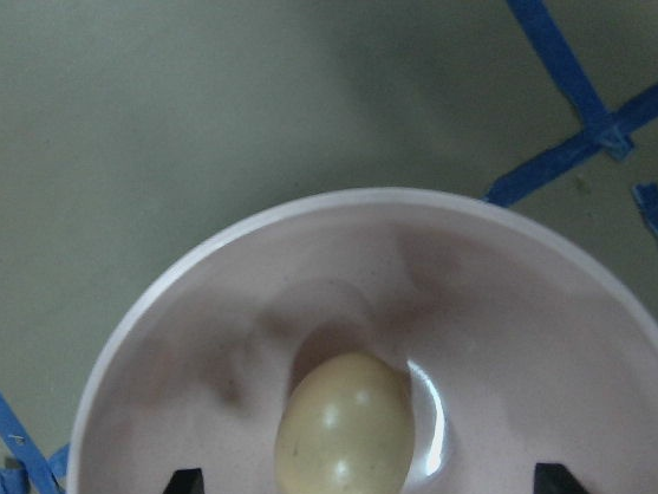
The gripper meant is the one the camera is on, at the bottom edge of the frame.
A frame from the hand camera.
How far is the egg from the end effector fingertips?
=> ~1.3 cm.
